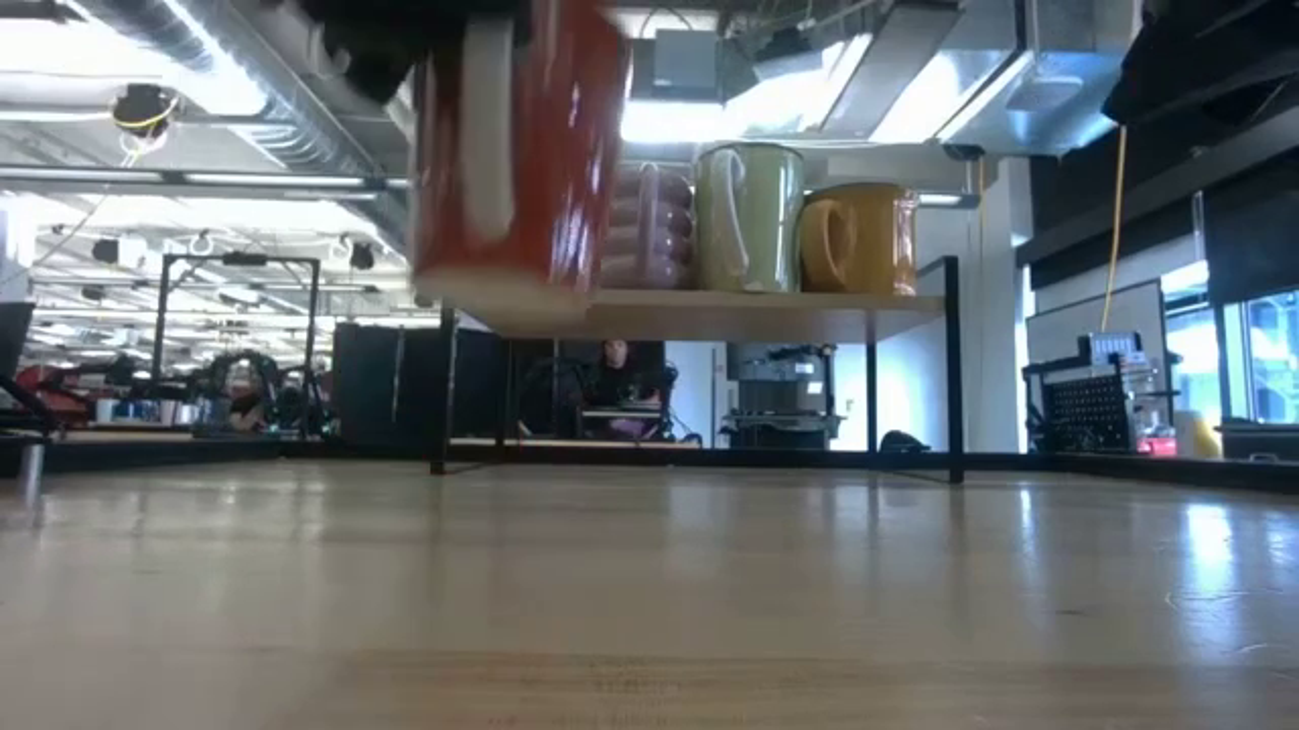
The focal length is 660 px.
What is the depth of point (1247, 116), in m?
0.28
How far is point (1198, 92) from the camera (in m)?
0.23
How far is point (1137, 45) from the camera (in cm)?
29.0
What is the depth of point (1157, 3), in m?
0.26
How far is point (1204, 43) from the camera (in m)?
0.23
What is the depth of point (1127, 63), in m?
0.30
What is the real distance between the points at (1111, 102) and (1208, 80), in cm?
3.0
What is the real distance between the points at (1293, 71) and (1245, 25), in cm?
3.3
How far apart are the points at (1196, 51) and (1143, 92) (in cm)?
2.5
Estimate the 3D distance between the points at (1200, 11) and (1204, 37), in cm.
5.4
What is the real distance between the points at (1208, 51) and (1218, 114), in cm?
7.9
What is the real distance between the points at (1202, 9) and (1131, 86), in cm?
3.9
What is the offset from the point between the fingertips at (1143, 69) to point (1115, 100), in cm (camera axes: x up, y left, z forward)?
-0.3, -0.2, 1.6
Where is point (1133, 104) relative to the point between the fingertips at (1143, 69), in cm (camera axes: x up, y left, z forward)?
-0.5, -0.7, 1.4
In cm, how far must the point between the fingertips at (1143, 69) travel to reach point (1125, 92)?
1.7
